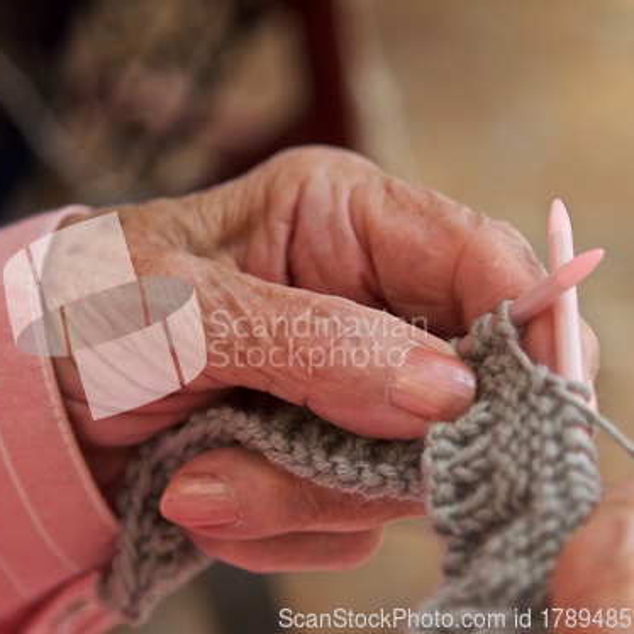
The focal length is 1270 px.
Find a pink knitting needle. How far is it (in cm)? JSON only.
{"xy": [567, 299], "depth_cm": 25.2}
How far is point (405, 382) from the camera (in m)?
0.257
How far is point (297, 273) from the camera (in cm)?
32.2
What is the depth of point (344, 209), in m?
0.316
